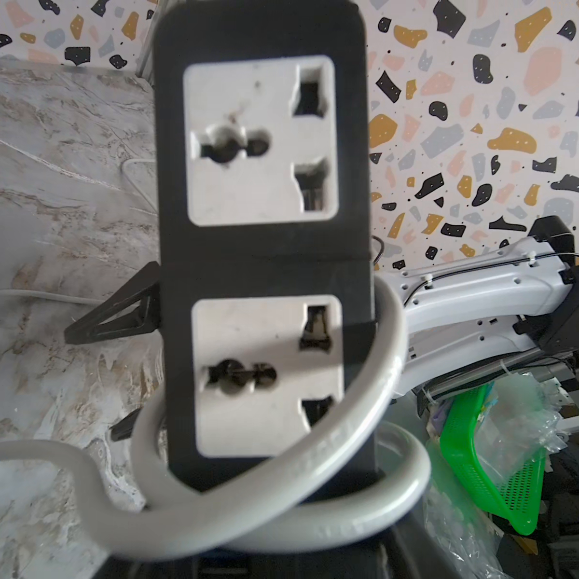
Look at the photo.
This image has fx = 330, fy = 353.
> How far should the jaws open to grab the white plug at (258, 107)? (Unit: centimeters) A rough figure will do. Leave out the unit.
3
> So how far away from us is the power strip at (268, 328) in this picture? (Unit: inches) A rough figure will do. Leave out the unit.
3
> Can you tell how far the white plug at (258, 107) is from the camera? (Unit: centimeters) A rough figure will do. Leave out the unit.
7
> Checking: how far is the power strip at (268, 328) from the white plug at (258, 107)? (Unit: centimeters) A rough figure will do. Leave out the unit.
4
